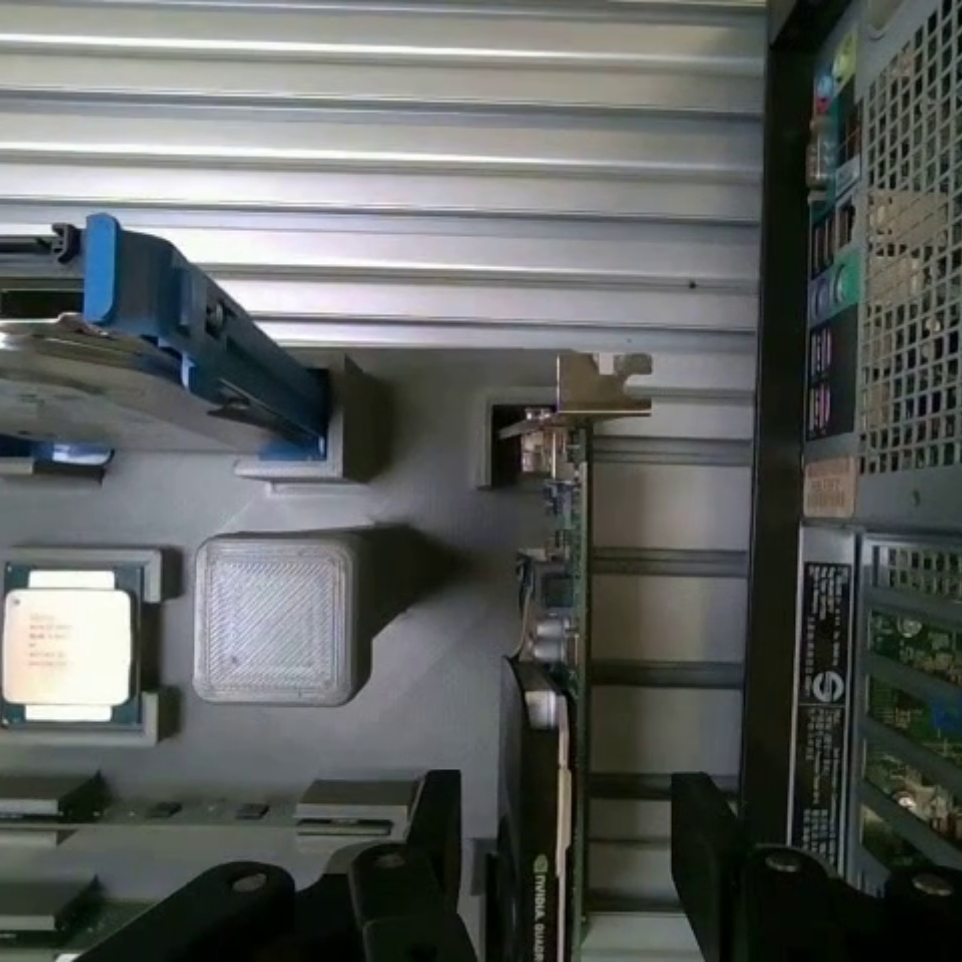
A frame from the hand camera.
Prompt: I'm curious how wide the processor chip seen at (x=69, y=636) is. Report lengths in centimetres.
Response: About 4.1 centimetres across.

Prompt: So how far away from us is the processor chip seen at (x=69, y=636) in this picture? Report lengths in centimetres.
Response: The depth is 25.6 centimetres.

